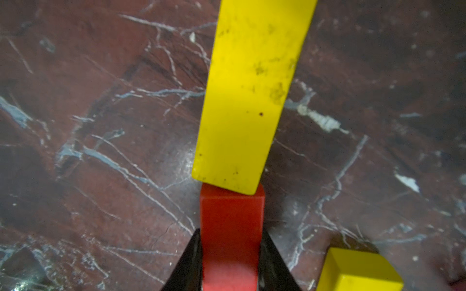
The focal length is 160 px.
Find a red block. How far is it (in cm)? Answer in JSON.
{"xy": [232, 219], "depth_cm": 7.5}
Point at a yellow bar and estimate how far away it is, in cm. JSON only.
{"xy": [249, 96], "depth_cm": 6.0}
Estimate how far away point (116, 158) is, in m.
0.09
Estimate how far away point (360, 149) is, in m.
0.08
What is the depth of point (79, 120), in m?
0.09
